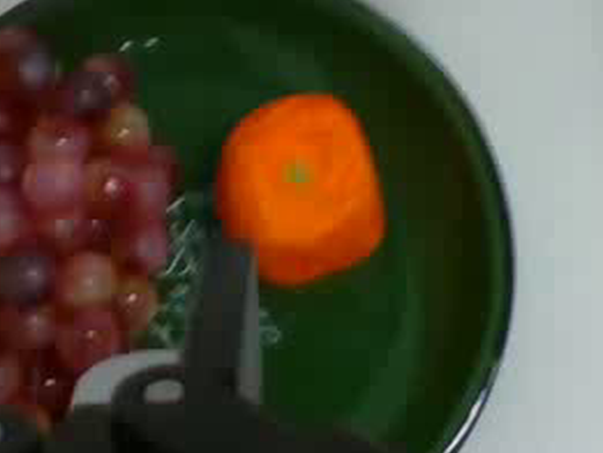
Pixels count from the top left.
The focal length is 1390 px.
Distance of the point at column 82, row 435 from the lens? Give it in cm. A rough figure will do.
14
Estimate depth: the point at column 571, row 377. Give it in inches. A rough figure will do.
20
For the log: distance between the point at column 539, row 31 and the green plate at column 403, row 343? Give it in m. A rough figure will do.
0.13
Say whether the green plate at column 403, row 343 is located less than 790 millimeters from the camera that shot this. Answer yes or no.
yes
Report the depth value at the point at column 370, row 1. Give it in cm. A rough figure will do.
53
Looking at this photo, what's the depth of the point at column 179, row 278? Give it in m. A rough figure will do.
0.50
